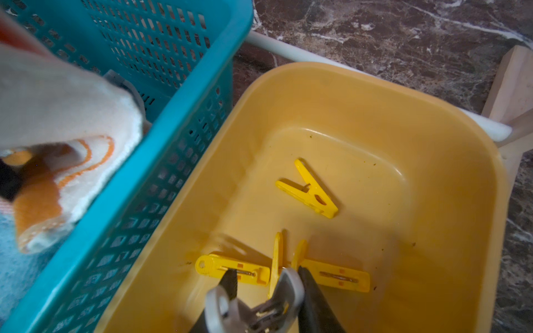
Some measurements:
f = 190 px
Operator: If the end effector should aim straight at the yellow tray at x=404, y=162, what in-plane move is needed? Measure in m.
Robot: right by 0.117, then up by 0.024
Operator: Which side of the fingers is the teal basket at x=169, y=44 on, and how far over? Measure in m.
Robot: left by 0.089
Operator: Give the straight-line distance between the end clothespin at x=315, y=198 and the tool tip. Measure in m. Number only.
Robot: 0.082
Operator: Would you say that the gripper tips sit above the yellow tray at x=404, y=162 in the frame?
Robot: No.
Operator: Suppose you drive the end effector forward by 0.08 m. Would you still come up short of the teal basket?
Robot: Yes.
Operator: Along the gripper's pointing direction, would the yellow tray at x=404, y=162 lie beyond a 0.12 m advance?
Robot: No.
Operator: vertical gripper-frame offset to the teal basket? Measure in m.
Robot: up by 0.109
